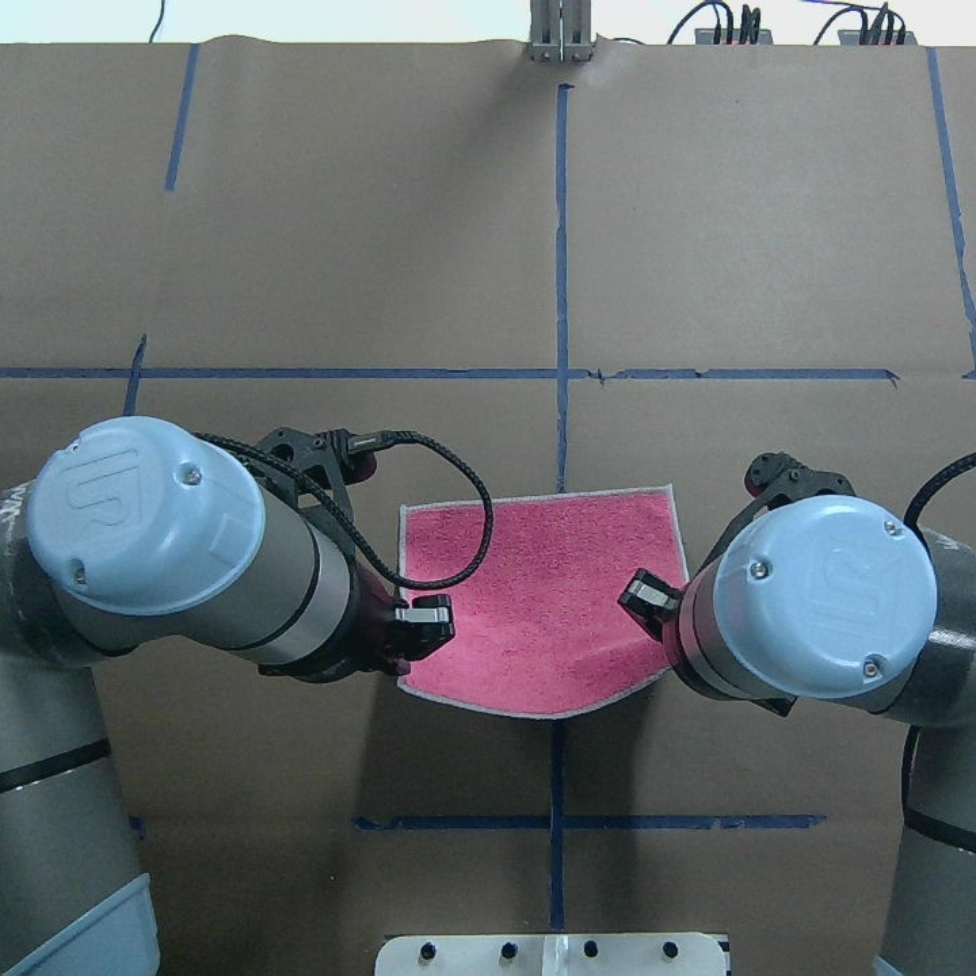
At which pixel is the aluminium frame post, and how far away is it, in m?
(560, 30), 0.989 m
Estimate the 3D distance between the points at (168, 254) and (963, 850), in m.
0.879
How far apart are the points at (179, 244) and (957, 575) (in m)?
0.832
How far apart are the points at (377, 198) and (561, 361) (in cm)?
26.9
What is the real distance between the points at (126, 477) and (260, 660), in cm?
14.6
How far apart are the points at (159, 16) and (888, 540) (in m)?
1.213
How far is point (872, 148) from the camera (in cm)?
99.0
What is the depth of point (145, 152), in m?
0.982
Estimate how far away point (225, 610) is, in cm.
40.2
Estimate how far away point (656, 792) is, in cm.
76.2
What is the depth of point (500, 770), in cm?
76.7
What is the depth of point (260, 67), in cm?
102.2
